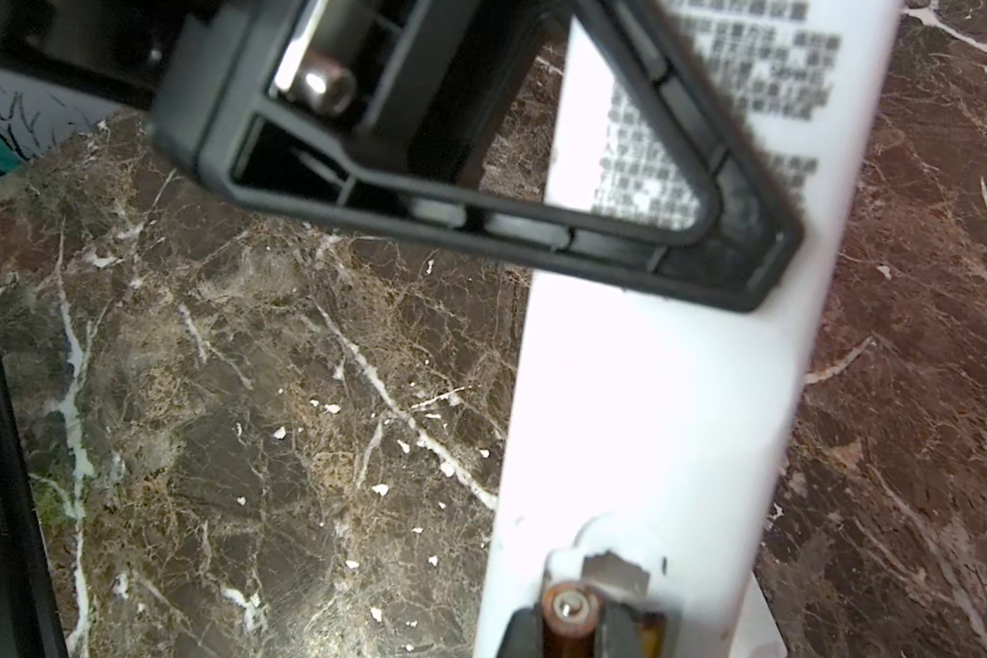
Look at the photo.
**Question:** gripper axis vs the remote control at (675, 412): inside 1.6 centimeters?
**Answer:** Nope.

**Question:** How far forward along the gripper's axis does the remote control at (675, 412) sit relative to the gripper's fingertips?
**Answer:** 1.3 centimeters.

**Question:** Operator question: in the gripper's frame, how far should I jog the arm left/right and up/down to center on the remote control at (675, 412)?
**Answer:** Right: 2.0 centimeters, then up: 3.5 centimeters.

